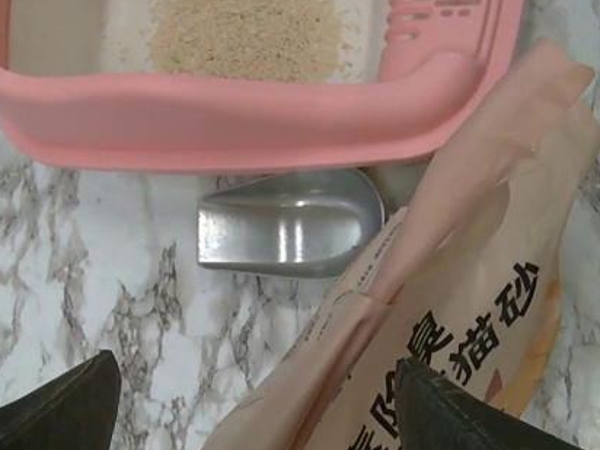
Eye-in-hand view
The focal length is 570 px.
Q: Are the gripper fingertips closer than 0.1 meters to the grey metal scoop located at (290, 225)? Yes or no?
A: no
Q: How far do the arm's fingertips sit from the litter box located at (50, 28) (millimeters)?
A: 406 millimeters
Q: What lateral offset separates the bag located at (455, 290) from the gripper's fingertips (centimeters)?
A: right 7.6 centimeters
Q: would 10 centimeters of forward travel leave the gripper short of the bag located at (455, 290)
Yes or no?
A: no
